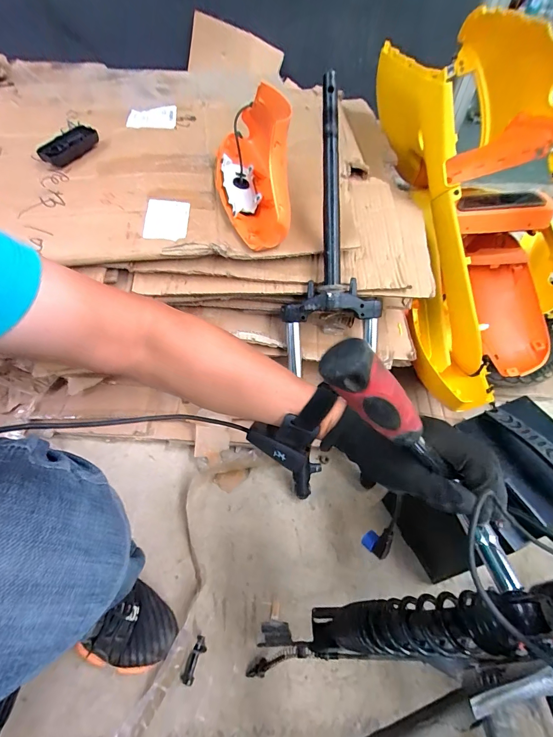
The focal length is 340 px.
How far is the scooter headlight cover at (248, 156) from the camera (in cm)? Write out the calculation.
Opposite edges: (260, 82), (258, 251)
True size ≈ 28.6 cm
Size in pixels = √((260 - 258)² + (251 - 82)²) = 169 px
Distance = focal length · true size / size in pixels = 340 · 28.6 / 169 = 57.5 cm
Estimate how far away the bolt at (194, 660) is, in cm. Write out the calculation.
Opposite edges: (204, 636), (183, 685)
True size ≈ 7.5 cm
Size in pixels = √((204 - 183)² + (685 - 636)²) = 53 px
Distance = focal length · true size / size in pixels = 340 · 7.5 / 53 = 48.1 cm
